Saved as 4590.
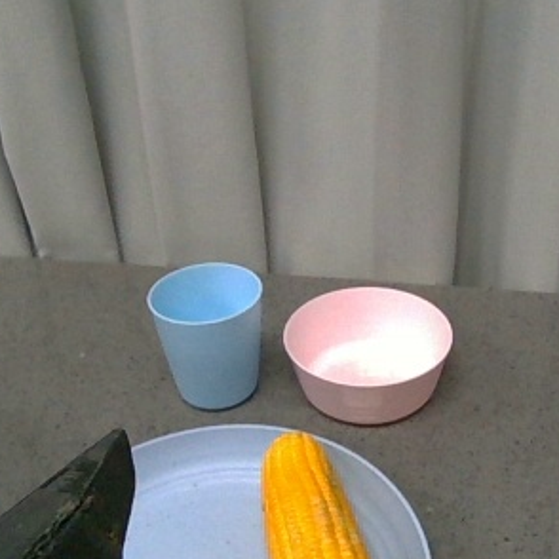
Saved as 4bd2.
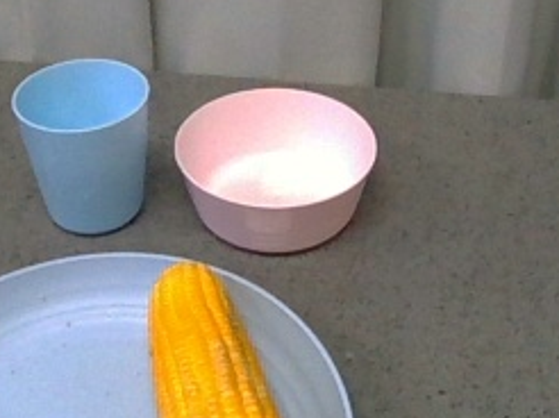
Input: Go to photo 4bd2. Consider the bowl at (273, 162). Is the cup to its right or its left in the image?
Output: Left.
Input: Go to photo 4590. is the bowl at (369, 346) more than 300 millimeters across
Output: No.
